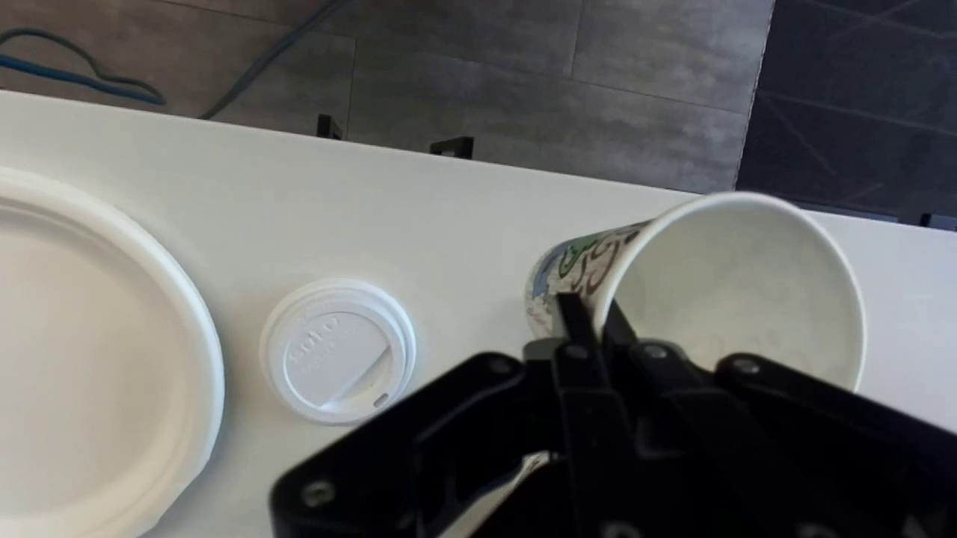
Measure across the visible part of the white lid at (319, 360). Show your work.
Actual size ≈ 8.7 cm
Opposite edges: (271, 387), (405, 314)
Apparent size = √((405 − 271)² + (387 − 314)²) = 153 px
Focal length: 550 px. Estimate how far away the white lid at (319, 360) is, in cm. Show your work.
Depth = focal length × actual size / apparent size = 550 × 8.7 / 153 = 31.3 cm
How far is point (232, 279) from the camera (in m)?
0.316
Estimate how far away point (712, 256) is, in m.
0.198
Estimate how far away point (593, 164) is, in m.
1.216
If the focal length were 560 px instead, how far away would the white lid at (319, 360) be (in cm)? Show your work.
Depth = focal length × actual size / apparent size = 560 × 8.7 / 153 = 31.8 cm
